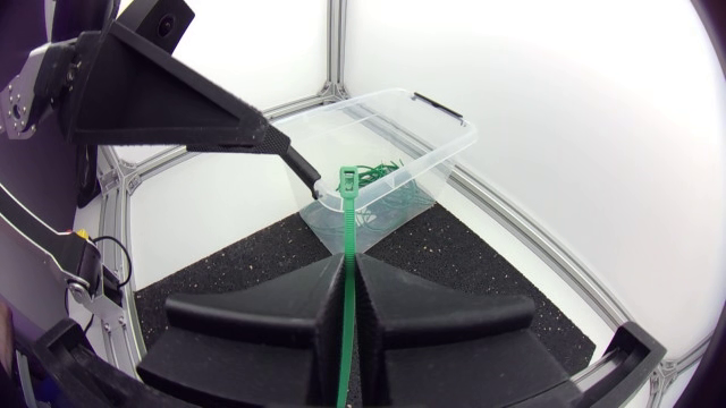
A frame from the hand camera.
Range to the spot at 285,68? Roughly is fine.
approximately 673 millimeters
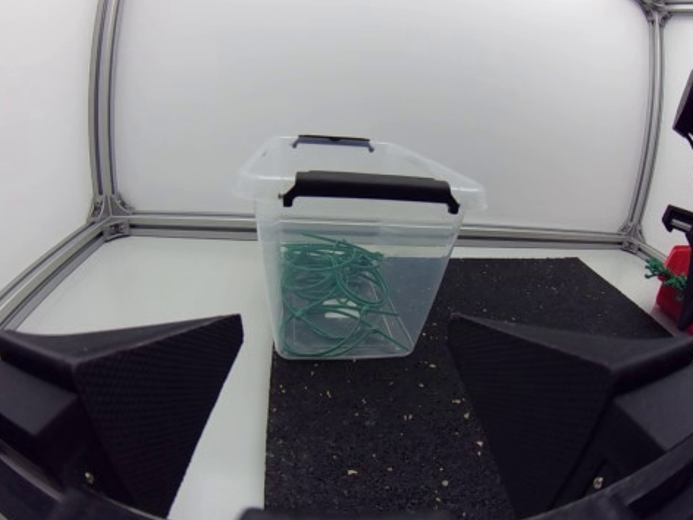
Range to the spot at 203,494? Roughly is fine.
approximately 175 millimeters
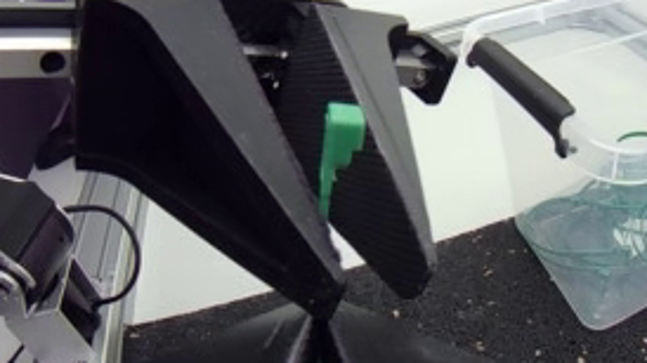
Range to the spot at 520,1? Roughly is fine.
approximately 748 millimeters
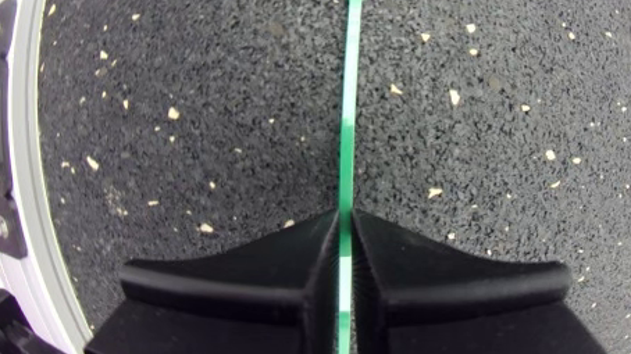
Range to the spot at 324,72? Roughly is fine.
approximately 123 millimeters
